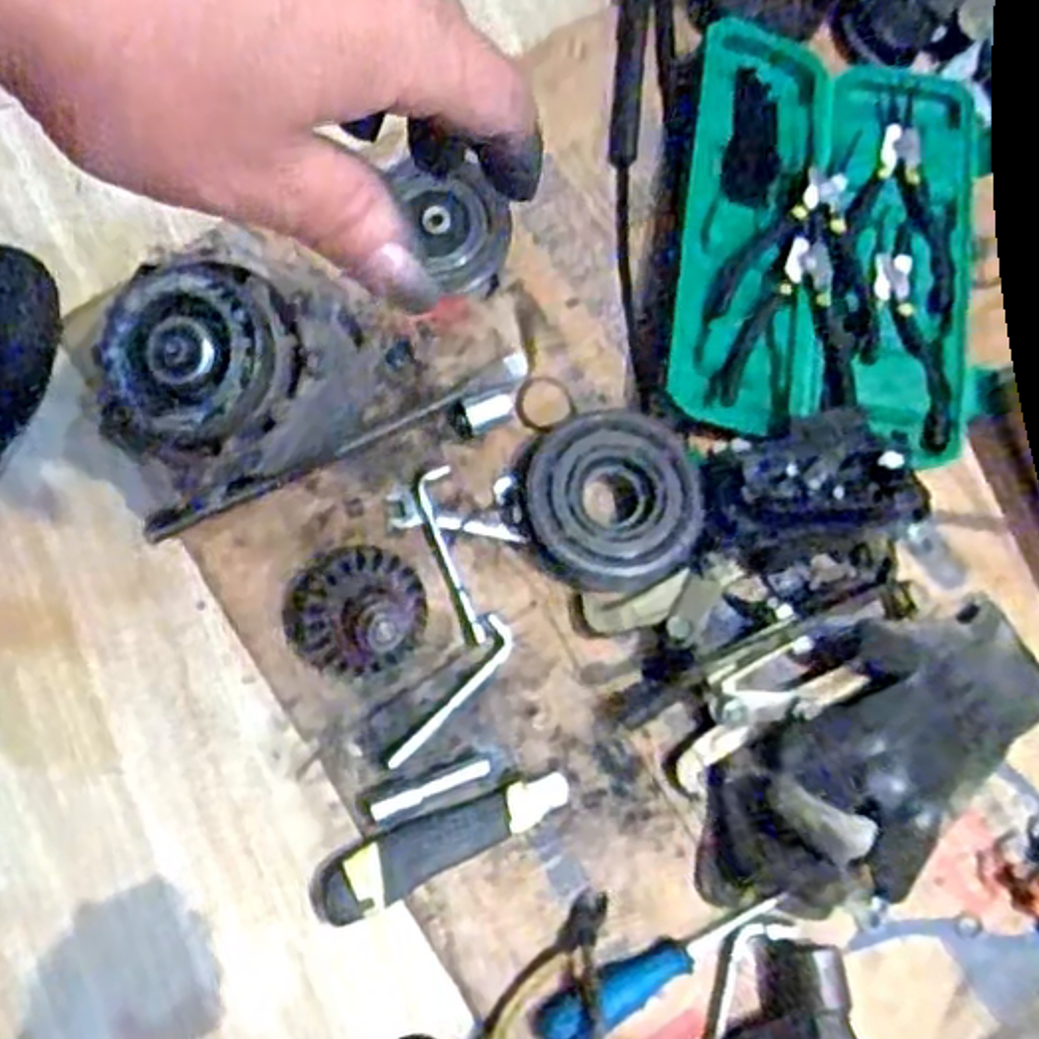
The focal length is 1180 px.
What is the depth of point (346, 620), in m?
0.686
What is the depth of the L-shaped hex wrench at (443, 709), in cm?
73.3
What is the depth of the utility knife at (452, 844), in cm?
71.1
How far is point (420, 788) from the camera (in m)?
0.714
